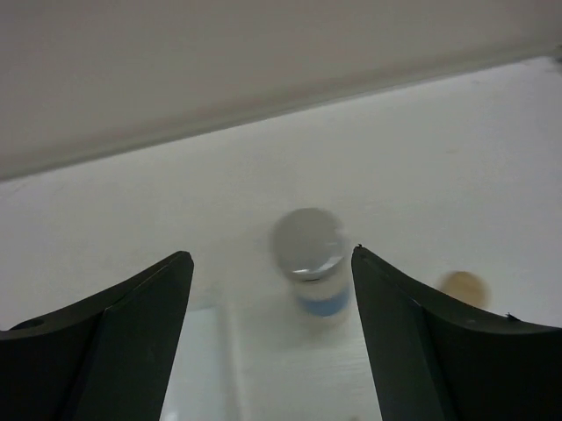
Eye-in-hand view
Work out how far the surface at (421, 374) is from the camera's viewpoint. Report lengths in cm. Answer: 7.5 cm.
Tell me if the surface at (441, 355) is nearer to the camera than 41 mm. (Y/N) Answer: N.
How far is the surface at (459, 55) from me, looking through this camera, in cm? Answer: 50.1 cm.
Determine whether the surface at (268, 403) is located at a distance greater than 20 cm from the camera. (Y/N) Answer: Y.
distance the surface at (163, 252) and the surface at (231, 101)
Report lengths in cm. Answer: 25.3 cm.
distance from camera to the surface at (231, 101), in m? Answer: 0.540 m.
